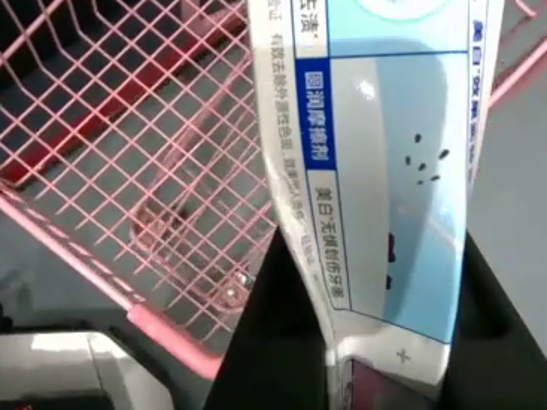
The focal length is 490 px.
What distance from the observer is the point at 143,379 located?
2.678 ft

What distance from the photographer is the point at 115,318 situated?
3.565ft

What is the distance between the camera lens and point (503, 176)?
3.624ft

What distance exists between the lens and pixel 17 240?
3.524 ft

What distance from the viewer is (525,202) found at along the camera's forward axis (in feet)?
3.632

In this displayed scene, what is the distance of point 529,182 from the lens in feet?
3.652

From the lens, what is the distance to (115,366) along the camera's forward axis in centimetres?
81.0

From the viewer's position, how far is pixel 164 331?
31.4 centimetres
